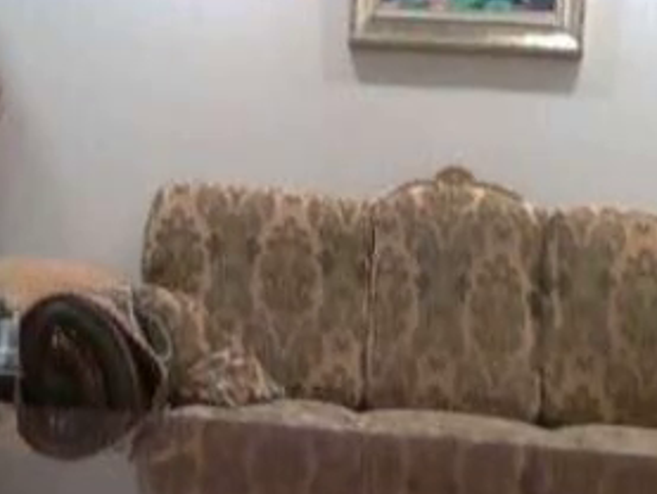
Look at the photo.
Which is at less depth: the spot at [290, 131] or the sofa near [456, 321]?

The sofa near [456, 321]

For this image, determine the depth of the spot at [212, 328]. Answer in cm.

Roughly 220.2 centimetres

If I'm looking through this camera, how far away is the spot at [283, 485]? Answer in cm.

Roughly 95.5 centimetres

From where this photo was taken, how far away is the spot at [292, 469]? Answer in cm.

Roughly 102.7 centimetres

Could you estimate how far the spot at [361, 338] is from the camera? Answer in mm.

Roughly 2439 millimetres

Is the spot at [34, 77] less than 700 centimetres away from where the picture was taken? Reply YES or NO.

YES

